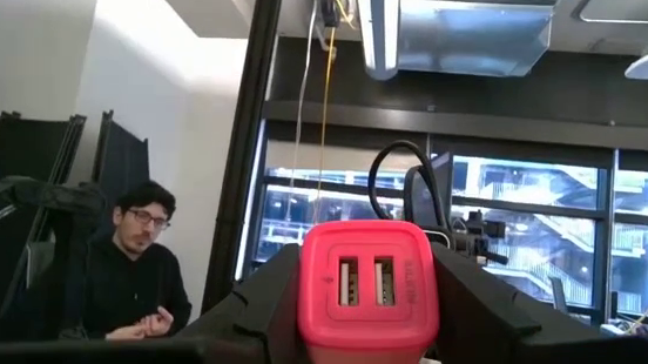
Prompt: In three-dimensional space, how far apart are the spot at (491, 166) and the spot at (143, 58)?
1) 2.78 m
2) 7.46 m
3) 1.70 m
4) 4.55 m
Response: 1

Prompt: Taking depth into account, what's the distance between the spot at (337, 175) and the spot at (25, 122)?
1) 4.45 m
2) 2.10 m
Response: 2

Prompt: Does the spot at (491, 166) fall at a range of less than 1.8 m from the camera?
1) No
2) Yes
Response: 1

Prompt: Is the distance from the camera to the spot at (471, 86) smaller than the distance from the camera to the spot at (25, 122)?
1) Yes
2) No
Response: 2

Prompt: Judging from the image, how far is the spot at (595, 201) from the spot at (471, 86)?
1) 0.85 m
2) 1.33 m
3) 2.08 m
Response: 2

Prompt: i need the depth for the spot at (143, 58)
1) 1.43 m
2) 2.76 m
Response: 2

